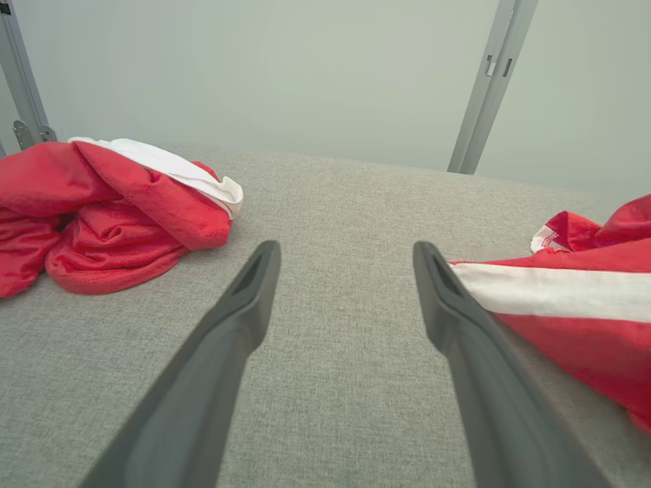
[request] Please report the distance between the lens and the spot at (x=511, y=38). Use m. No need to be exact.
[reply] Approximately 0.57 m.
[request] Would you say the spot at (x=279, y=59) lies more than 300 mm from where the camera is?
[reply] Yes.
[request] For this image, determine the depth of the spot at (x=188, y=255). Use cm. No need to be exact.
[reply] Approximately 25 cm.
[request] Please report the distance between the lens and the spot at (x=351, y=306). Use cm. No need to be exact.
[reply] Approximately 23 cm.
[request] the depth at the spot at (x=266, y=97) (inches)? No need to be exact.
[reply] Approximately 25 in.
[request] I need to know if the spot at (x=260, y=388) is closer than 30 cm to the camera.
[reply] Yes.
